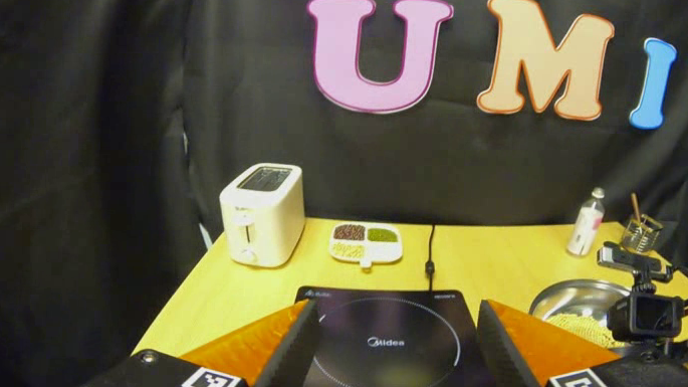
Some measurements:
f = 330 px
From the camera's point of view, is the pot @ 576,296 or the white toaster @ 262,213 farther away?
The white toaster is further.
What depth would a depth sensor at the camera report for the stick @ 635,206?
Somewhere near 578 millimeters.
Give me the depth of the cooktop @ 390,344.
Its depth is about 387 millimeters.
How far is the small divided dish @ 366,242 from me, looking through this camera?
Looks like 693 millimeters.
Need depth of the white bottle @ 587,222 from the camera.
Roughly 552 millimeters.
So is the spot at 253,312 further from the camera than 1100 millimeters, would you say? (Y/N)
N.
Estimate the distance from the camera to the spot at 336,129.
Around 698 millimeters.
Would the spot at 260,218 be more than 700 millimeters from the camera in this shot? (Y/N)
N.
